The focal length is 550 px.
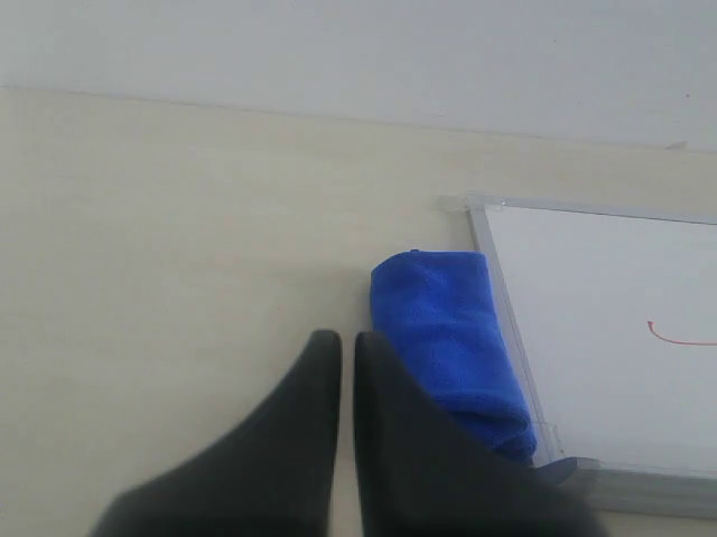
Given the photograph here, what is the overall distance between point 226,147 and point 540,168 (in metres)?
0.35

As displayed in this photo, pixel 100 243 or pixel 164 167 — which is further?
pixel 164 167

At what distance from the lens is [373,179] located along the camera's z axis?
0.56m

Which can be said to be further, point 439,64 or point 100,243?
point 439,64

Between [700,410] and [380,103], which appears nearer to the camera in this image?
[700,410]

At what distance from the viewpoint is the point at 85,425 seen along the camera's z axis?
0.30m

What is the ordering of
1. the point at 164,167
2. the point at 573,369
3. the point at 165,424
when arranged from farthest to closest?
the point at 164,167 > the point at 573,369 > the point at 165,424

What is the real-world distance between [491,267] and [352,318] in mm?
133

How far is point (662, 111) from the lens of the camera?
2.187 ft

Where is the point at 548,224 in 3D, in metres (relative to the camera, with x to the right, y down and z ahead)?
(0.181, -0.018, 0.521)

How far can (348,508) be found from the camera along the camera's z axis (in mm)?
275

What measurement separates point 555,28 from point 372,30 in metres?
0.20

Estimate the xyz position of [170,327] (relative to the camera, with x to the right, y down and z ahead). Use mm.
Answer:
(-123, 55, 367)

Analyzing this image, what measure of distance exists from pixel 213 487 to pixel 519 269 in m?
0.42

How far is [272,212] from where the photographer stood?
0.49 m

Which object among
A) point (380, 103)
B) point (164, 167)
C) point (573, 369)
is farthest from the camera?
point (380, 103)

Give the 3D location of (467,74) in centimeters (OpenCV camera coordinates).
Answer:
(12.9, -19.6, 64.0)

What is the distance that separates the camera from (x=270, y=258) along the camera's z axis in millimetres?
436

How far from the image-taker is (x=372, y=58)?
2.060ft

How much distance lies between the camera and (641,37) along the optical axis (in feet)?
2.01

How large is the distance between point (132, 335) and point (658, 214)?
1.618ft

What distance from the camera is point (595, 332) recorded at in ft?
1.31

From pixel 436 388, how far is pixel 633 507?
117mm
